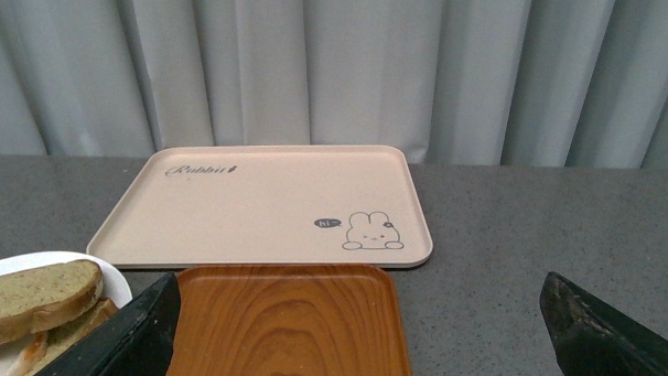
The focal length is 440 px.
Query: Distance the end effector must still advance to come level with the plain speckled tan-brown bread slice at column 14, row 305? Use a full sentence.
Result: Along the tool axis, the plain speckled tan-brown bread slice at column 14, row 305 sits beyond the tool tip by 0.16m.
Query: What's the left-right and up-down distance between where the gripper is pointing and the plain speckled tan-brown bread slice at column 14, row 305? Use a full sentence.
Result: The in-plane displacement between the gripper axis and the plain speckled tan-brown bread slice at column 14, row 305 amounts to 0.23m left and 0.17m down.
